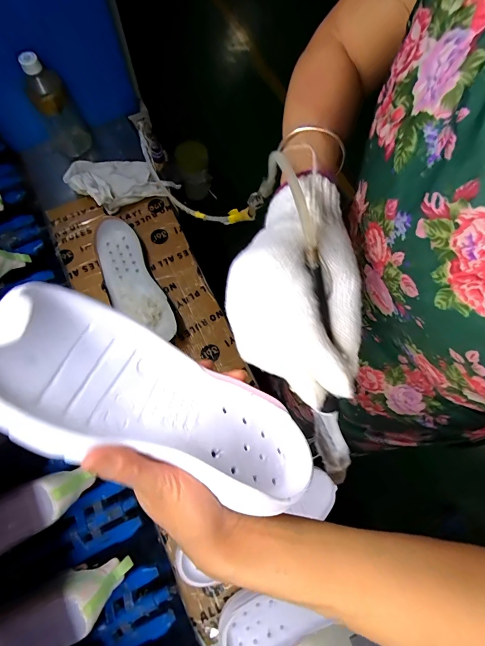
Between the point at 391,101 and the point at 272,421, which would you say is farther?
the point at 272,421

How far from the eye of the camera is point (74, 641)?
0.425m

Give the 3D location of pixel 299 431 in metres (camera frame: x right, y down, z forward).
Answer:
(0.046, 0.087, 0.271)

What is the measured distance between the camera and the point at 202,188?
83.8 centimetres

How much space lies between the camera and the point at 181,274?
643 mm

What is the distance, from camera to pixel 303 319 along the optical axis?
0.634 ft

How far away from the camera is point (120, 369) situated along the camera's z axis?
9.20 inches

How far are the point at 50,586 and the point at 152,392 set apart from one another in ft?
1.410

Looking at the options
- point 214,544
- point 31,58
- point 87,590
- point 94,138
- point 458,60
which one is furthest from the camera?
point 94,138

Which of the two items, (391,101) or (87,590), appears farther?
(87,590)

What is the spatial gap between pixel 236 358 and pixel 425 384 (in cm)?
32.8

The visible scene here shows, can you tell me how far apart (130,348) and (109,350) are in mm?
14

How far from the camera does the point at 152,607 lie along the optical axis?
0.503m

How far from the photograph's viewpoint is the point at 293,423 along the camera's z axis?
27.4 cm

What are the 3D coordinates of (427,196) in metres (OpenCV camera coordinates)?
(0.099, -0.068, 0.181)

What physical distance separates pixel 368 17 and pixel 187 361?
0.970ft

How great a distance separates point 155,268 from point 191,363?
1.429 ft

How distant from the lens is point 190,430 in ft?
0.772

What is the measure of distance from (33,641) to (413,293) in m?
0.614

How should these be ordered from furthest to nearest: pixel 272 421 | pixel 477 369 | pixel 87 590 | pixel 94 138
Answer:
pixel 94 138
pixel 87 590
pixel 272 421
pixel 477 369

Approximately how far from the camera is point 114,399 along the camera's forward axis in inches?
8.72

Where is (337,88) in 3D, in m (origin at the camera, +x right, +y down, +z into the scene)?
(0.084, -0.207, 0.298)

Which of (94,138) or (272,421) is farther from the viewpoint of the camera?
(94,138)
